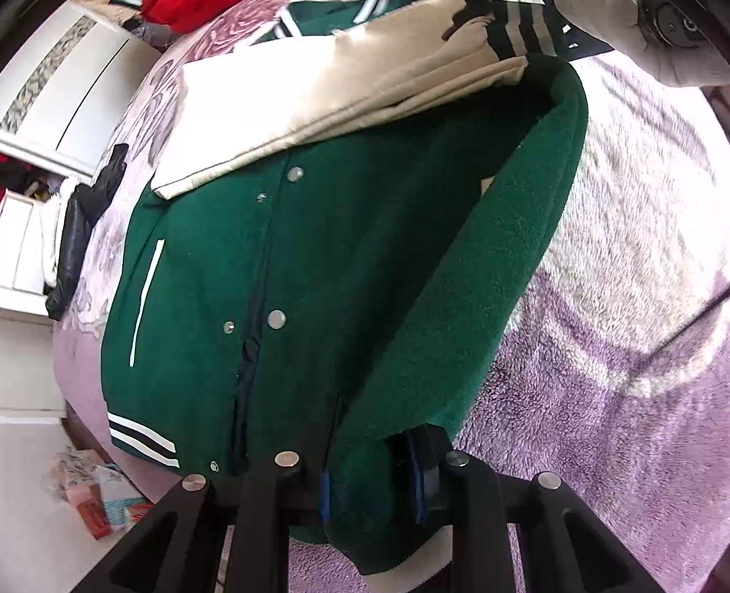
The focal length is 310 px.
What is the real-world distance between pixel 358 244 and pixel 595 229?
165 millimetres

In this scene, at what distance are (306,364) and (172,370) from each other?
0.17 metres

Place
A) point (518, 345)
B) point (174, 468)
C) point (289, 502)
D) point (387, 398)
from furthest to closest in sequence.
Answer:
point (174, 468) → point (518, 345) → point (387, 398) → point (289, 502)

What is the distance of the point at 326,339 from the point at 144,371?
0.25 metres

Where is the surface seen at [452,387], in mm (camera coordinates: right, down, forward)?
(31, 32, 100)

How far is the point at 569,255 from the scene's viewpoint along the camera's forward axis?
6.26 inches

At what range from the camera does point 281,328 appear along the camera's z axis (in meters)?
0.22

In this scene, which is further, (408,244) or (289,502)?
(408,244)

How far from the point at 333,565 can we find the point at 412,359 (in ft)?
0.71

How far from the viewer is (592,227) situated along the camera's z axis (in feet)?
0.51

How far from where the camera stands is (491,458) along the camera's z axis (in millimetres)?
159

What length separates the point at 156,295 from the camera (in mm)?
305

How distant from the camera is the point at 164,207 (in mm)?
342

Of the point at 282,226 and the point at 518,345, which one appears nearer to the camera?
the point at 518,345

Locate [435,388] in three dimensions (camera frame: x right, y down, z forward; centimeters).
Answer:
(2.4, 3.1, 9.9)

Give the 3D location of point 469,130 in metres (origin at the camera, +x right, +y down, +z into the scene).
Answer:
(0.078, -0.127, 0.197)

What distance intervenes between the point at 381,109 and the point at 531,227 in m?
0.19

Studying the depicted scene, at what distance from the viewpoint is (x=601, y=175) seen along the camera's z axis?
0.15 metres

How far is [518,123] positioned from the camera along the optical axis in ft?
0.60

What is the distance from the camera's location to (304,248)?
233mm

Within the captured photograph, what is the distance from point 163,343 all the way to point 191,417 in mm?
93

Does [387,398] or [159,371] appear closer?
[387,398]

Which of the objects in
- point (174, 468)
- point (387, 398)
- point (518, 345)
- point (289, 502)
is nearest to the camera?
point (289, 502)
